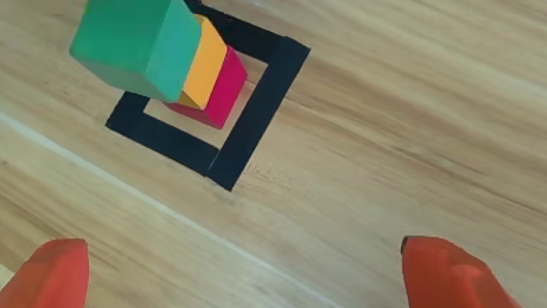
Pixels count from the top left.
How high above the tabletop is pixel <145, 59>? about 11.8 centimetres
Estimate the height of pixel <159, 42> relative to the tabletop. about 11.5 centimetres
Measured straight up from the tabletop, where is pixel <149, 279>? about 0.0 centimetres
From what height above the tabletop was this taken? about 32.5 centimetres
